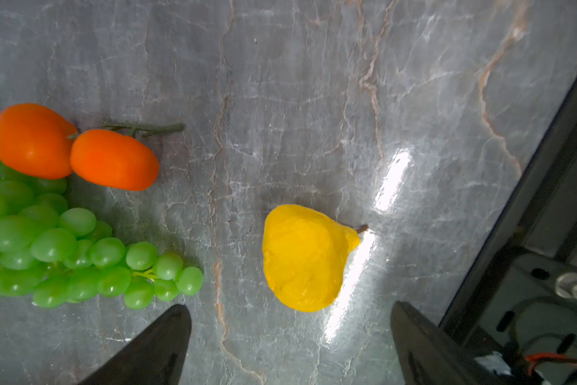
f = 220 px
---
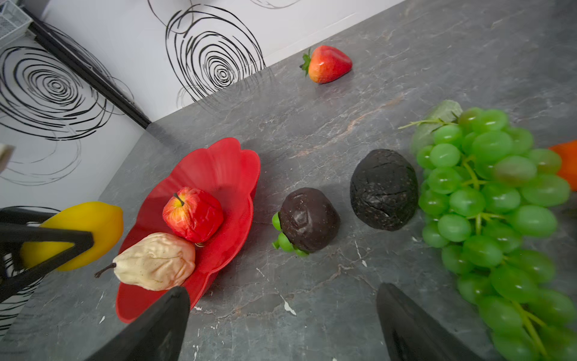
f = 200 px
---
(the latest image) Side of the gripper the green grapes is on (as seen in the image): right
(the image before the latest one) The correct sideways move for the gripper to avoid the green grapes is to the right.
